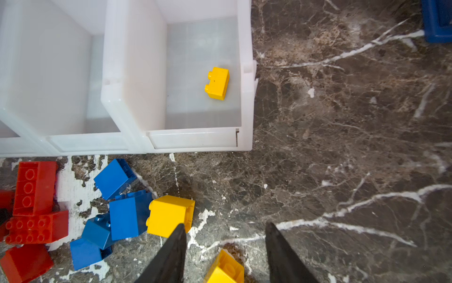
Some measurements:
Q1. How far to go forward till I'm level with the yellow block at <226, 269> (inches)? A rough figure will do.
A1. 1 in more.

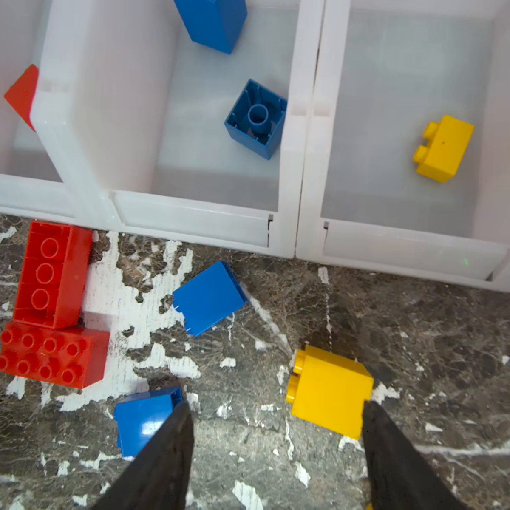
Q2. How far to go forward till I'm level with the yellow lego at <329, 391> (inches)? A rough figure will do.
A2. 2 in more.

